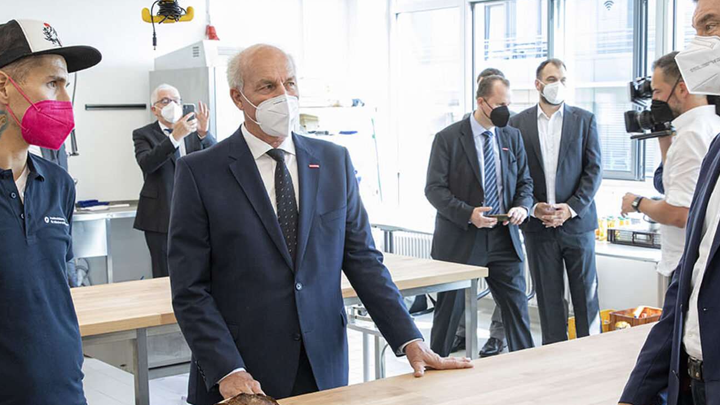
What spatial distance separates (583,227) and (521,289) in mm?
535

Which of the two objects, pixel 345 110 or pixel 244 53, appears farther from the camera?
pixel 345 110

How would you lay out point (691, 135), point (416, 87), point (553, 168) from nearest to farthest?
point (691, 135) < point (553, 168) < point (416, 87)

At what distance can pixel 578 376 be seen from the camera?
2.28m

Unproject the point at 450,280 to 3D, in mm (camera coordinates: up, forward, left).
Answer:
(-367, 3884, -421)

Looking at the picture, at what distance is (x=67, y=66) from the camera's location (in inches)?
86.9

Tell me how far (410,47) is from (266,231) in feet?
21.8

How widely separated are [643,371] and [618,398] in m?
0.21

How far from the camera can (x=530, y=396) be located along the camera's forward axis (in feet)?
6.90

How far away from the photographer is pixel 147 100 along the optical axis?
7.55 metres

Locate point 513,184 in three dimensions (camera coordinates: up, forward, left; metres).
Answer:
(0.11, 5.08, -0.93)

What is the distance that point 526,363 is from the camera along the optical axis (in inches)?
94.7

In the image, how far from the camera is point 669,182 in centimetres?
363

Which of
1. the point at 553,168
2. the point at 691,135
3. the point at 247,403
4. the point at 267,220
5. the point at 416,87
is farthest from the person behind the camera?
the point at 416,87

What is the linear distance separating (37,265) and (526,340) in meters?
3.54

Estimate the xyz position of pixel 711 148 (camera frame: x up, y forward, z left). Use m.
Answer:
(0.12, 1.89, -0.80)

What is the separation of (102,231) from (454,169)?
3.09 m

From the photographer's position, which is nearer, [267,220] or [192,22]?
[267,220]

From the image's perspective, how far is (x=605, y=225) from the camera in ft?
20.7

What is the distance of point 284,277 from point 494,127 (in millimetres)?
2981

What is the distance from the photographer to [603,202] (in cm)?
674

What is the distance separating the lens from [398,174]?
884 centimetres
